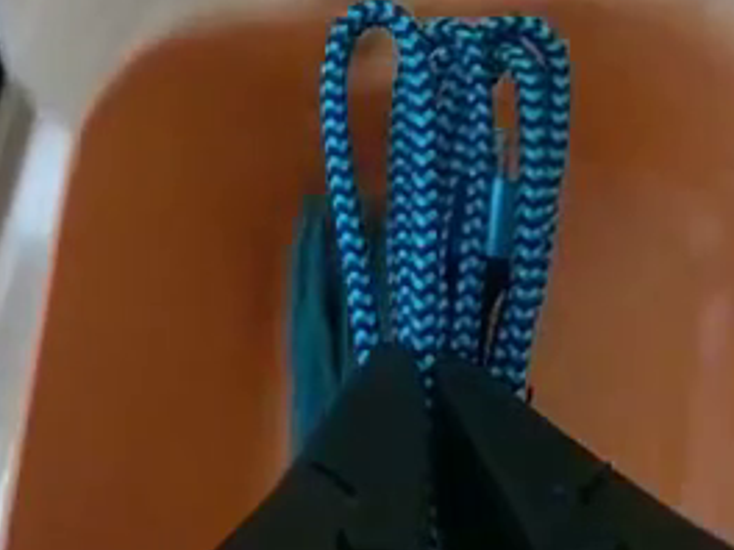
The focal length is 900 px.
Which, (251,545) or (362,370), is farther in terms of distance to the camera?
(362,370)

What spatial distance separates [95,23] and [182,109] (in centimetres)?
7.8

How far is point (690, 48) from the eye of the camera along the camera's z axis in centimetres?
14.7

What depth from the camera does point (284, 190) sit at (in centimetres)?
24.1

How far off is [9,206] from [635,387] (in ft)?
0.73

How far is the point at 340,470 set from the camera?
0.248ft

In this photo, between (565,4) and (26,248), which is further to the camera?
(26,248)

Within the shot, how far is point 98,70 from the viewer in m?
0.26

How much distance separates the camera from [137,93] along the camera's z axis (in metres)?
0.20

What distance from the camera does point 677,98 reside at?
169 mm

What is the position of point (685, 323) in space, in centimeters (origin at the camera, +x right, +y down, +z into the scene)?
(7.2, 1.1, 20.5)

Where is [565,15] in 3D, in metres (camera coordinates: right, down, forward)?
(0.036, -0.047, 0.160)

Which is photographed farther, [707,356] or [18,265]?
[18,265]

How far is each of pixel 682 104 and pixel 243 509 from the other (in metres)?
0.15

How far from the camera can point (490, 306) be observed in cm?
11.4

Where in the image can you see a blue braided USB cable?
(429, 145)

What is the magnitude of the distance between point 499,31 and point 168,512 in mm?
162

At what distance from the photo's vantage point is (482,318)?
0.11 m
